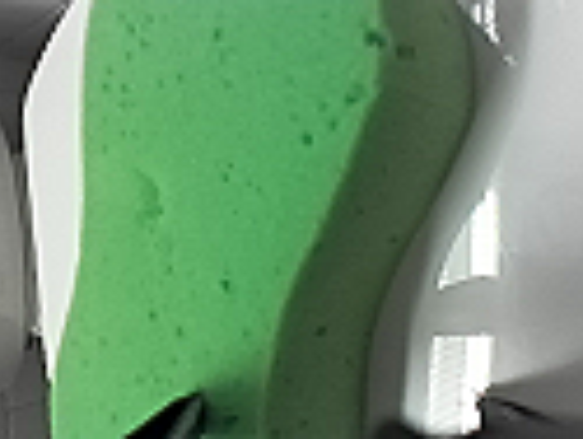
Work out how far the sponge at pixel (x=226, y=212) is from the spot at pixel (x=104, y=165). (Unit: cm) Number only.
5.9
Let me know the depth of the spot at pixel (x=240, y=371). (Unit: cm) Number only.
10.7
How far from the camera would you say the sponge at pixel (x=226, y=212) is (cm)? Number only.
10.5
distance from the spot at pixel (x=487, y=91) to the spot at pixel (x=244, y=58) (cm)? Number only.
6.8
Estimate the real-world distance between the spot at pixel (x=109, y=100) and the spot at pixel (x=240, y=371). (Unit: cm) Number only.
9.6
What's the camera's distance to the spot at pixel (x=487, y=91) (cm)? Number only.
11.6
